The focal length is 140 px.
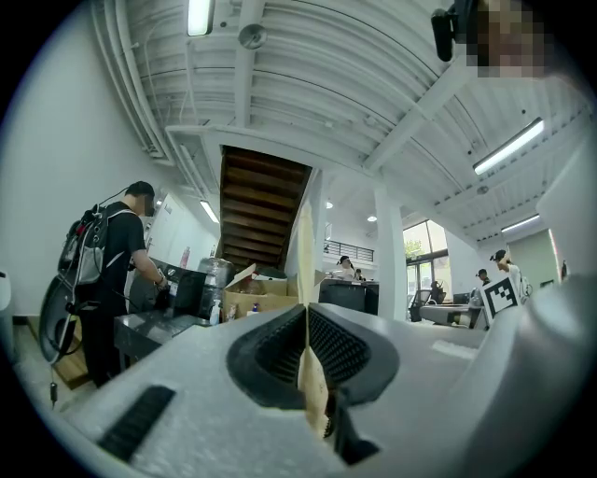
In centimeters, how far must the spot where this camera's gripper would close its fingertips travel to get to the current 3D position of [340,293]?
147.5

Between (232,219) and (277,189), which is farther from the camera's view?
(232,219)

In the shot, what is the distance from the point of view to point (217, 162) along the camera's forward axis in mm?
1761

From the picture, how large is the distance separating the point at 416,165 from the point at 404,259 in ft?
4.551

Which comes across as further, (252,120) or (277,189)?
(277,189)

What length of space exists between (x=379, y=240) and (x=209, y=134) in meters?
2.491

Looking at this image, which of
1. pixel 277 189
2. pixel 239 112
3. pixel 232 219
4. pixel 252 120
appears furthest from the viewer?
pixel 232 219

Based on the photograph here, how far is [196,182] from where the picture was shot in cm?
219.9

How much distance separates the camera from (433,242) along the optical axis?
480.5 centimetres

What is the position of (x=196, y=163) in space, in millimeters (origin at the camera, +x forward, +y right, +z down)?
(1847, -1746, -1212)

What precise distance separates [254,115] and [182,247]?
127.38 inches

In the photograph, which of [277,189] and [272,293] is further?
[277,189]

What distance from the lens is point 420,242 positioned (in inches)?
212.18

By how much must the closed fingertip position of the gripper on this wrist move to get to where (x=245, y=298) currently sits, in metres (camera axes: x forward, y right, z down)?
(0.773, -0.395, 0.366)

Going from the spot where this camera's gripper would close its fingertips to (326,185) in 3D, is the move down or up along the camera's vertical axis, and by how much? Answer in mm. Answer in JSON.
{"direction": "up", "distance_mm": 707}

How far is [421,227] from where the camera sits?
5.472m

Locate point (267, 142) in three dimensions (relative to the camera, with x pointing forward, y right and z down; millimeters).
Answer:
(1420, -403, -1094)

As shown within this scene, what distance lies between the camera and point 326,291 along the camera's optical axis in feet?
4.752

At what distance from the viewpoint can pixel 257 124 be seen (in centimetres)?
141.5

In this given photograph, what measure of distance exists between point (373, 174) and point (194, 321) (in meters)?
2.424

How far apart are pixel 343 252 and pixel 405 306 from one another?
4390 millimetres

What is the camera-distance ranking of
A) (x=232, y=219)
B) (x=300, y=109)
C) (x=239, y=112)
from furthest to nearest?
(x=232, y=219) > (x=300, y=109) > (x=239, y=112)

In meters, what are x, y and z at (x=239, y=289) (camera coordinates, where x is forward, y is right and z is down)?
(1.180, -0.575, 0.482)

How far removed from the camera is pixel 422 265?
17.016 ft

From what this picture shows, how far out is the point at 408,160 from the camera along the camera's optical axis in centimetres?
155.0

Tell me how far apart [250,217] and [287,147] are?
1396mm

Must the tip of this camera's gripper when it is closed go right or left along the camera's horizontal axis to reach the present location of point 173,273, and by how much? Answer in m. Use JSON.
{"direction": "left", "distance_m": 1.120}
